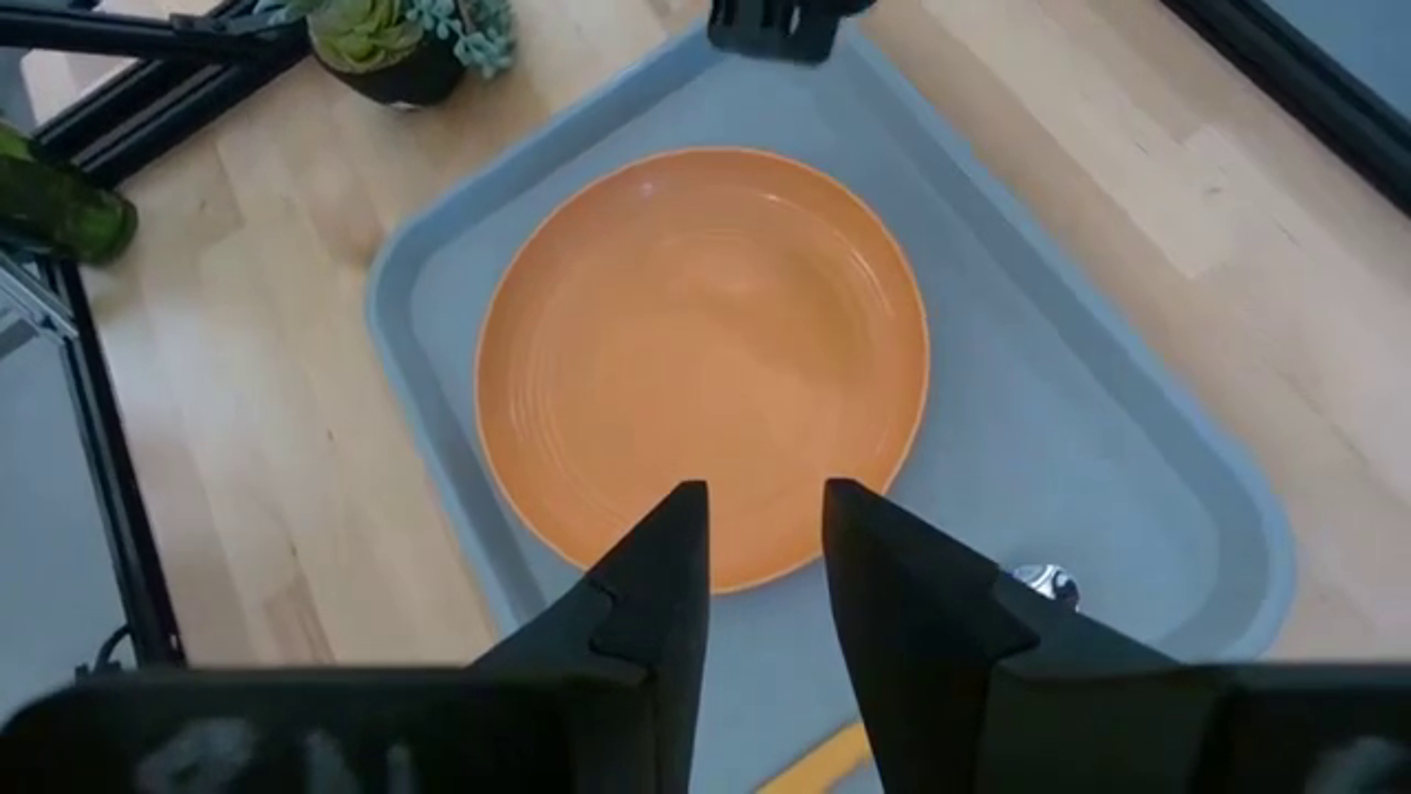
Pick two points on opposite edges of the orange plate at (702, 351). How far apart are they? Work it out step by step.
Real size ≈ 24.6 cm
Opposite edges: (487, 323), (920, 406)
Apparent size = √((920 - 487)² + (406 - 323)²) = 441 px
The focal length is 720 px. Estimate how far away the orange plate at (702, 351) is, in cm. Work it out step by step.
Distance from the camera = focal length · real size / apparent size = 720 · 24.6 / 441 = 40.2 cm
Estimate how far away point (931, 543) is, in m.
0.082
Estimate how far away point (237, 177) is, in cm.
54.1
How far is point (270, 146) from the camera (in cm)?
54.1
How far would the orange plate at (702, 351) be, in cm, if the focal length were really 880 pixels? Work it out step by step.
Distance from the camera = focal length · real size / apparent size = 880 · 24.6 / 441 = 49.1 cm
